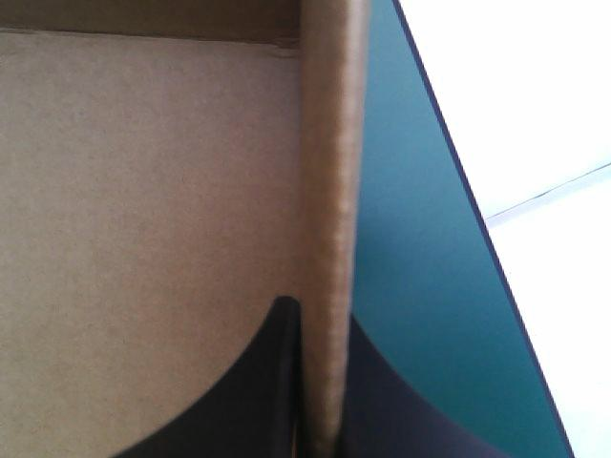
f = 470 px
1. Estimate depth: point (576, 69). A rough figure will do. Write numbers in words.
twenty-eight centimetres
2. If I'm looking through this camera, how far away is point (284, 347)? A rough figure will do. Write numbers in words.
nine centimetres
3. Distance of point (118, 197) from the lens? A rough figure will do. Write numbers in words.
fifteen centimetres
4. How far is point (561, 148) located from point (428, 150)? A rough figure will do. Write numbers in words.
fifteen centimetres
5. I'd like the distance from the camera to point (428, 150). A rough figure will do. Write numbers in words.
eighteen centimetres
